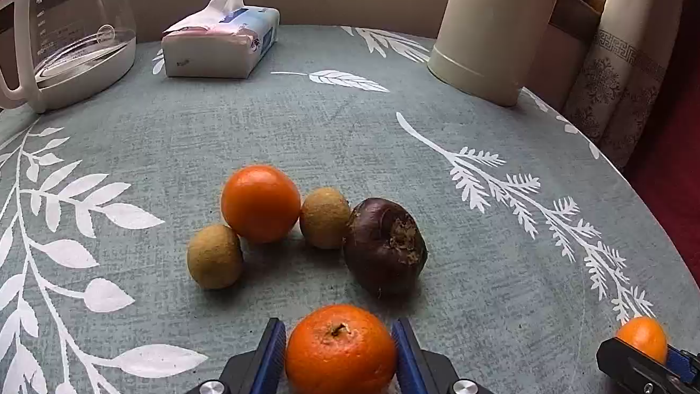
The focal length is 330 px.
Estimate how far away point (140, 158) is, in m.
0.185
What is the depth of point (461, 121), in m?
0.265
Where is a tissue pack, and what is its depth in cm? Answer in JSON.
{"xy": [222, 41], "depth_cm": 24.4}
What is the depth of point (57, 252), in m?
0.134
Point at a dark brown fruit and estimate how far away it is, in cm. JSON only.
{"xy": [385, 250], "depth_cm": 13.4}
